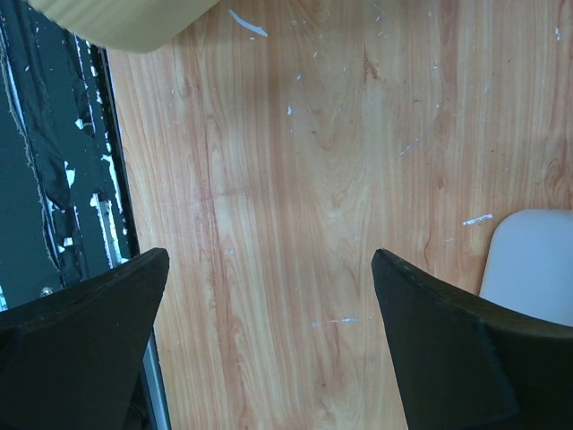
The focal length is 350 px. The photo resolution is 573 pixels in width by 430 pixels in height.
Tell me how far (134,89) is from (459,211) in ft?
0.940

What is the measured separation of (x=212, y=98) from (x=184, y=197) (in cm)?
8.3

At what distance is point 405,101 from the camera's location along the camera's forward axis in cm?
27.9

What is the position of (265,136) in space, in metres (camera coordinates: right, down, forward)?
(-0.015, -0.061, 0.281)

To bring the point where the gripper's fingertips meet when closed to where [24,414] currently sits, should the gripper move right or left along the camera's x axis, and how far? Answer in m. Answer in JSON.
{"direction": "left", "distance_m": 0.047}

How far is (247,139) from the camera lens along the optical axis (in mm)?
281

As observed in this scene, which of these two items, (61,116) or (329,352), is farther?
(329,352)

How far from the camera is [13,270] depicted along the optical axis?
296 millimetres

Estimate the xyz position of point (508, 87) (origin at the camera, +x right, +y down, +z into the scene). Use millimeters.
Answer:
(182, -101, 278)

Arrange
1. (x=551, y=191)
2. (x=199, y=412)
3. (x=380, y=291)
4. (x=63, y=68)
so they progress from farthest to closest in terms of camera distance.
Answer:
(x=199, y=412) → (x=551, y=191) → (x=63, y=68) → (x=380, y=291)

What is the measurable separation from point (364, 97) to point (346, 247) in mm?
125

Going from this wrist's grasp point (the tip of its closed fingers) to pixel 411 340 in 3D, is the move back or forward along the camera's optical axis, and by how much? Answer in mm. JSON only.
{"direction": "back", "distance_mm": 42}

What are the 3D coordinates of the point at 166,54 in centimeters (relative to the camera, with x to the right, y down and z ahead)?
(-9.0, -12.2, 26.6)

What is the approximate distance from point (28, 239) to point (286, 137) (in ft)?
0.767

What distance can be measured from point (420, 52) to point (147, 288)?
0.262 metres

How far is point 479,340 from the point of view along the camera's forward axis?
71 millimetres

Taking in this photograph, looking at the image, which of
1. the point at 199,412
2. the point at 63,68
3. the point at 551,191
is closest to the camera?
the point at 63,68

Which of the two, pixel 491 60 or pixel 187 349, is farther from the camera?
pixel 187 349

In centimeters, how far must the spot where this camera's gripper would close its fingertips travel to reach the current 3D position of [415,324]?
6.6

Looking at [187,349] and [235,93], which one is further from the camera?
[187,349]

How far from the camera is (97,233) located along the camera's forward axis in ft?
0.967

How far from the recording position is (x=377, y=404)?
336 millimetres

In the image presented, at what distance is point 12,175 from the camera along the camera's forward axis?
279 mm

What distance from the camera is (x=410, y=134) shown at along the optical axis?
0.284 m

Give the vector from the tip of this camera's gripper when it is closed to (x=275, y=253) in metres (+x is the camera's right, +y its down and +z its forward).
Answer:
(-0.001, 0.015, 0.153)

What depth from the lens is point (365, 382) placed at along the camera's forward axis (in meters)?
0.331

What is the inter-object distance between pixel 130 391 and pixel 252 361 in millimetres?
221
